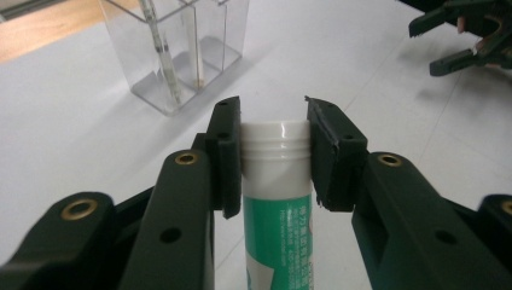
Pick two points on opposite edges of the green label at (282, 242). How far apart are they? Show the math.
Real size ≈ 2.6 cm
Edges: (246, 244), (311, 242)
Apparent size = √((311 − 246)² + (244 − 242)²) = 65 px
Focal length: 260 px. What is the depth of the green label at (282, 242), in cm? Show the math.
Depth = focal length × real size ÷ apparent size = 260 × 2.6 ÷ 65 = 10.4 cm
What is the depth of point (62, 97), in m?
0.26
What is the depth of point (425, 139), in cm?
28.9
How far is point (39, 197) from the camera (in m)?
0.20
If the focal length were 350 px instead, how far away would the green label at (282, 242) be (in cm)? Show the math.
Depth = focal length × real size ÷ apparent size = 350 × 2.6 ÷ 65 = 14.0 cm
